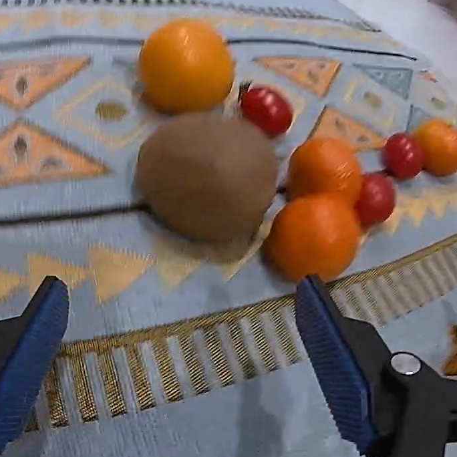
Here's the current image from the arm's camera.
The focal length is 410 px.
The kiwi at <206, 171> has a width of 59 millimetres.
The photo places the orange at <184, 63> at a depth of 208 millimetres.
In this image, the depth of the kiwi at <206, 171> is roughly 160 millimetres.
